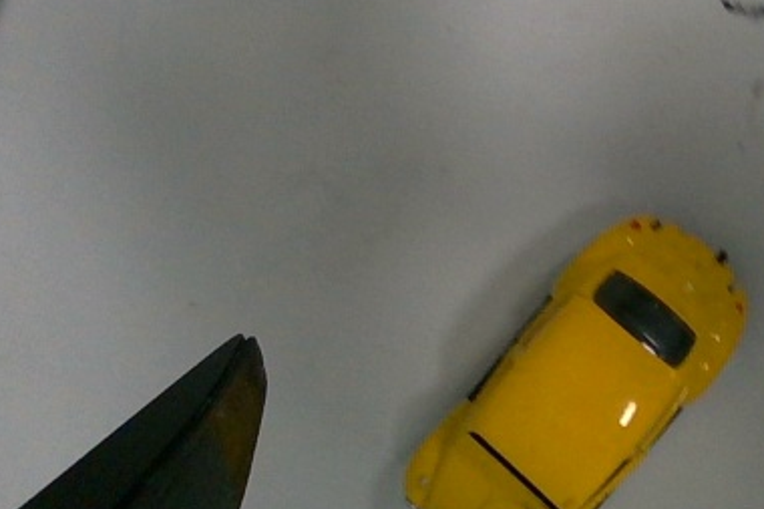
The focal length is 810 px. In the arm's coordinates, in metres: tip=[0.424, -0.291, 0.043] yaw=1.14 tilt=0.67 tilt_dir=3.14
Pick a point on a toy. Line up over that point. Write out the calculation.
Toy: at (582, 405)
Where the gripper would land: (653, 294)
Offset right in the image ≈ -0.015 m
Offset up in the image ≈ -0.025 m
Image right, in the arm's axes = (cos(yaw), sin(yaw)) = (cos(1.14), sin(1.14)) = (0.418, 0.909)
Image up, in the arm's axes = (-sin(yaw), cos(yaw)) = (-0.909, 0.418)
Move = offset right × image right + offset up × image up = -0.015 × (0.418, 0.909) + (-0.025) × (-0.909, 0.418) = (0.016, -0.024) m
Goal = tip + move = (0.424, -0.291) + (0.016, -0.024) = (0.440, -0.315) m
Distance to move = √(0.016² + (-0.024)²) = 0.029 m
Lined up before moving (within 0.02 m)? 0.029 ≥ 0.02, so no
